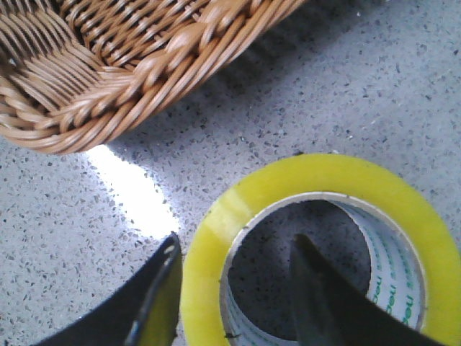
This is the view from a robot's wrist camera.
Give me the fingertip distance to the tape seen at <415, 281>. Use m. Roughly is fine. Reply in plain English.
About 0.08 meters from the tape seen at <415, 281>.
